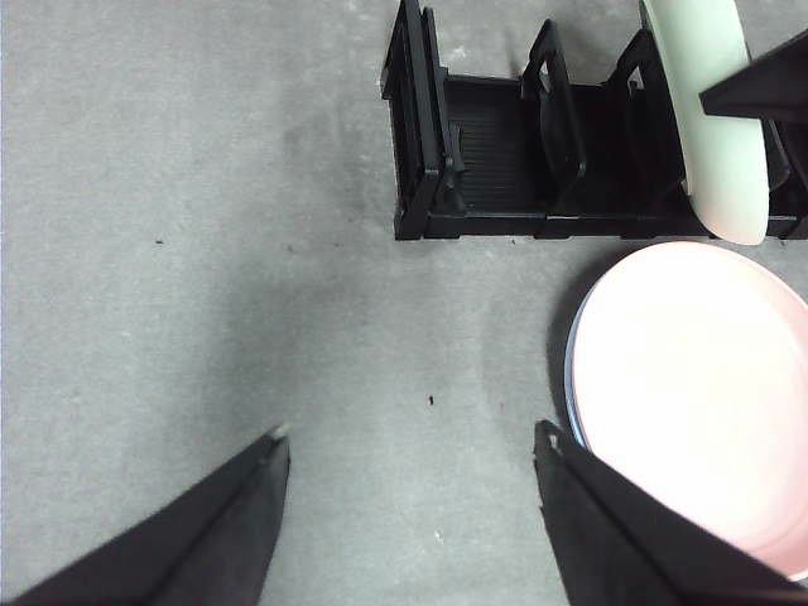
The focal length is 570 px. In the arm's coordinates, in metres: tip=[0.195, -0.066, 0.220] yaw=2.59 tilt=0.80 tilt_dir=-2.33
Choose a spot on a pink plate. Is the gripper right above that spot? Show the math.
Pink plate: at (688, 354)
Spot straight below the gripper: (338, 511)
Error right in the picture ≈ 0.221 m
Error up in the picture ≈ 0.097 m
Picture right, in the arm's axes = (cos(yaw), sin(yaw)) = (cos(2.59), sin(2.59)) = (-0.852, 0.524)
Picture up, in the arm's axes = (-sin(yaw), cos(yaw)) = (-0.524, -0.852)
Move = error right × picture right + error up × picture up = 0.221 × (-0.852, 0.524) + 0.097 × (-0.524, -0.852) = (-0.239, 0.033) m
Goal = tip + move = (0.195, -0.066) + (-0.239, 0.033) = (-0.044, -0.033) m
Length of the move = √((-0.239)² + 0.033²) = 0.241 m
Lined up (within 0.02 m)? 0.241 ≥ 0.02, so no
